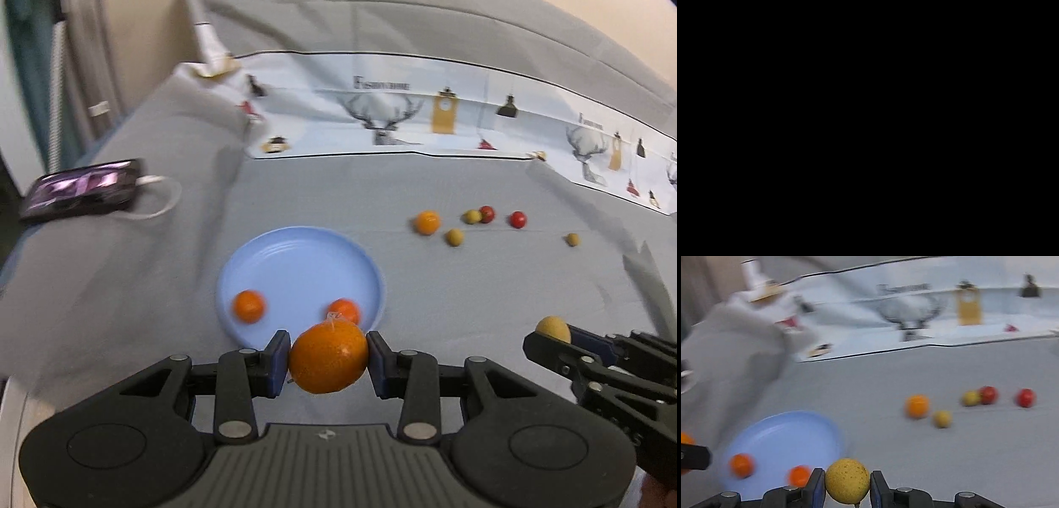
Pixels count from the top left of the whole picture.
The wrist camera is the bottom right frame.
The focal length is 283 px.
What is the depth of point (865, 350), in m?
0.659
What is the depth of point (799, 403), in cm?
55.2
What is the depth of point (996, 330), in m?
0.583
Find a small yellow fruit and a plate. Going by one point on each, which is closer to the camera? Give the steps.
Small yellow fruit: at (847, 485), depth ~ 13.0 cm
Plate: at (791, 432), depth ~ 46.9 cm
Compare the depths: 13.0 < 46.9
Closer to the camera: small yellow fruit
